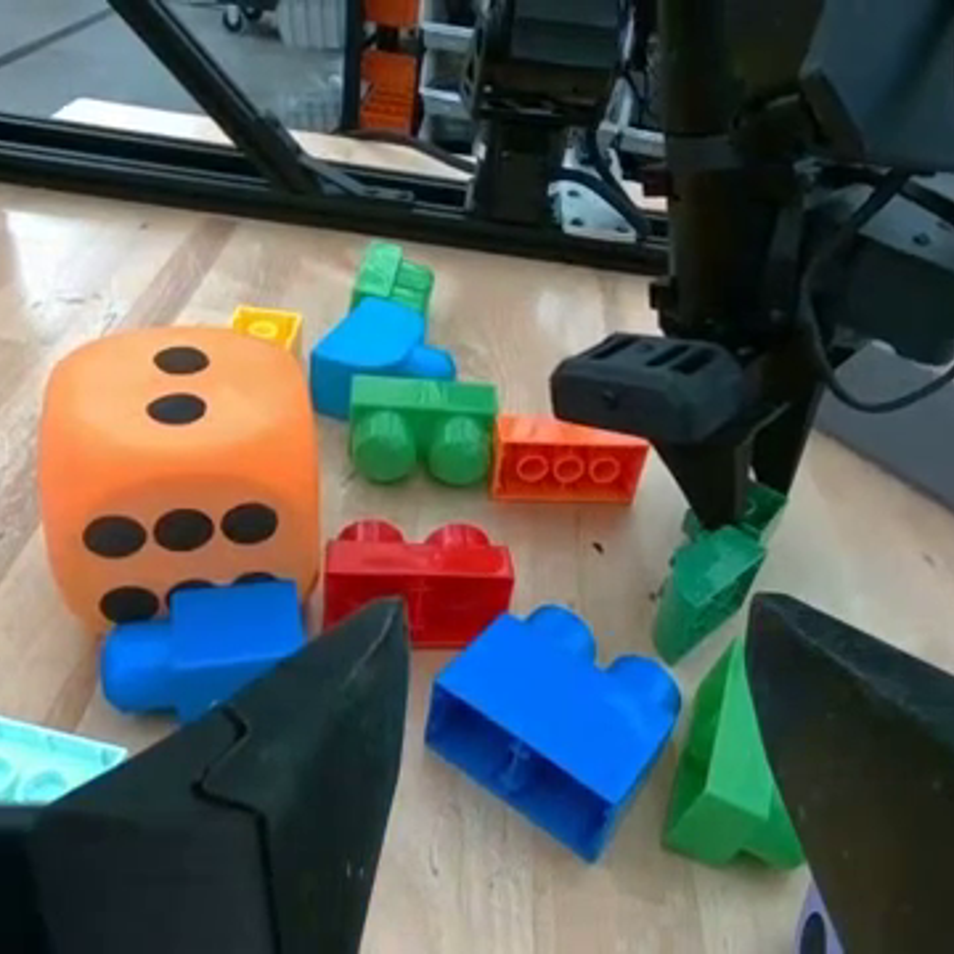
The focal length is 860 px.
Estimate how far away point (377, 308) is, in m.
0.422
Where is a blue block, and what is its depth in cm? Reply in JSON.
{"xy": [549, 708], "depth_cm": 25.2}
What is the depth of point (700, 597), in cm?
29.8
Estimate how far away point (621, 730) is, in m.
0.250
